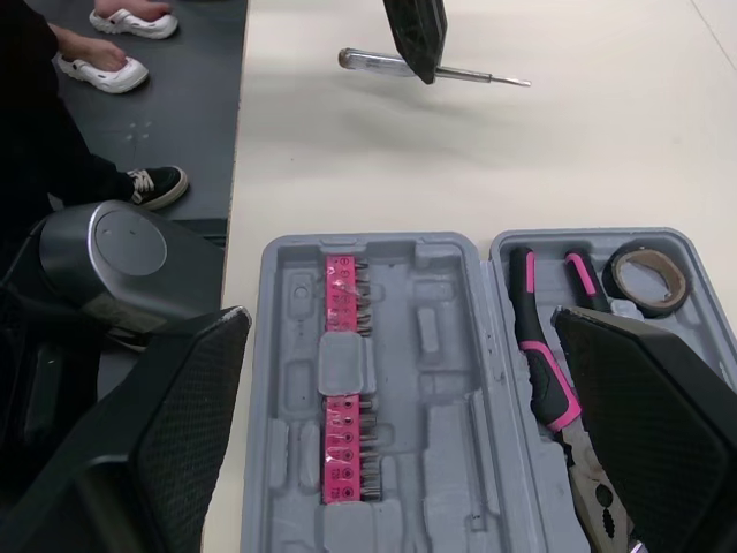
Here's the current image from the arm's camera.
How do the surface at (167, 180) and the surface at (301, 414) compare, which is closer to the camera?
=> The surface at (301, 414).
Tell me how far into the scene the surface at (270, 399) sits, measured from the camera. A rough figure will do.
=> 22 cm.
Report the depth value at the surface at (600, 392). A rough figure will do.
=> 8 cm.
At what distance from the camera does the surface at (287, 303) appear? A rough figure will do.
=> 25 cm.
